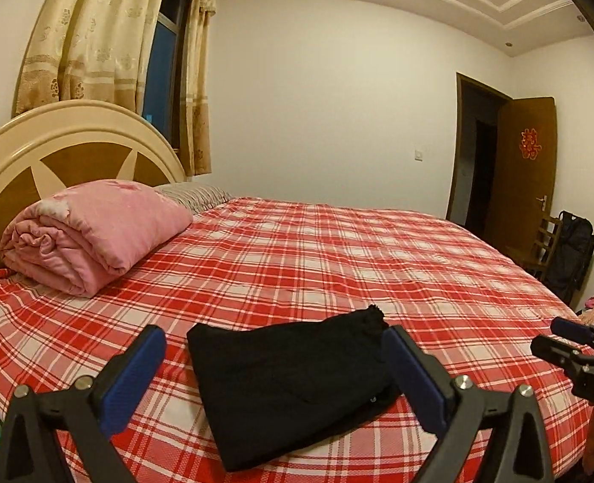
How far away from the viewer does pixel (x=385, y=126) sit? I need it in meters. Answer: 2.18
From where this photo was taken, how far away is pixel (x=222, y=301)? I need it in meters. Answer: 0.50
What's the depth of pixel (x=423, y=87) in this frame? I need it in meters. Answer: 2.02
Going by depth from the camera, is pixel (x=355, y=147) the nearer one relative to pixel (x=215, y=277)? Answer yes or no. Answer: no
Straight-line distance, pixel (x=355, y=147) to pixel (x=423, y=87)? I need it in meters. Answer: 1.01
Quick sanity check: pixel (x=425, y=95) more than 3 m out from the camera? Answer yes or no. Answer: no
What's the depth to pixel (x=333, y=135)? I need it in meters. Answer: 2.21
